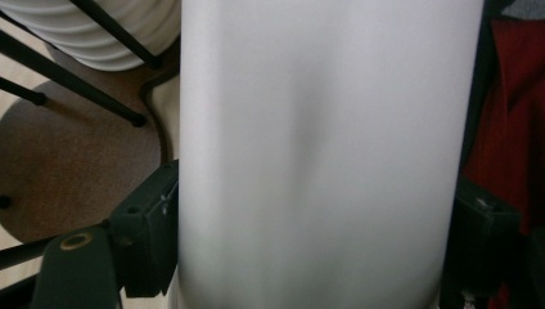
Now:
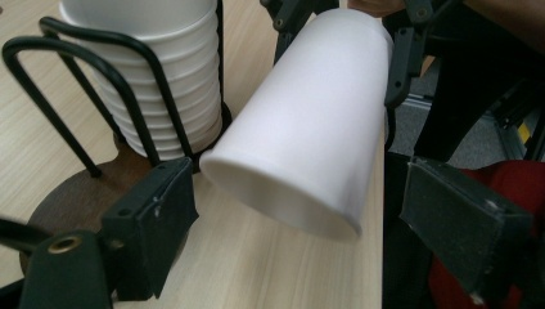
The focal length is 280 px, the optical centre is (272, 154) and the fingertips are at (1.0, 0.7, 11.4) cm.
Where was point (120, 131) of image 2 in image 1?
[46, 40]
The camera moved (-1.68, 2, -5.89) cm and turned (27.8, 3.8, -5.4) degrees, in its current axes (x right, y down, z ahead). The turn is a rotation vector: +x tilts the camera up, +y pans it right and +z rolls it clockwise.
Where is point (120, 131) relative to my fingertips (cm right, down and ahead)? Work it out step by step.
Match in image 1: (46, 40)
Lens distortion: small
With the camera's turn undone = (46, 40) rotated by (-27.8, -3.8, 5.4) degrees = (41, 159)
Parallax in x = 41 - 120 = -79 px
Pixels from centre = 41 - 272 = -231 px
Depth = (focal length * move right - pixels from centre * move ahead) / parallax = (280 * (-1.68) - (-231) * (-5.89)) / (-79) = (-470.4 - 1360.59) / (-79) = -1830.99 / (-79) = 23.2 cm
Right of the camera ~ -12.8 cm
Down from the camera ~ -1.9 cm
From the fingertips = (right, down, depth) - fingertips = (-12.8, -1.9, 23.2) - (1.0, 0.7, 11.4) = (-13.8, -2.6, 11.8) cm
Would the fingertips close on that exact spot? no
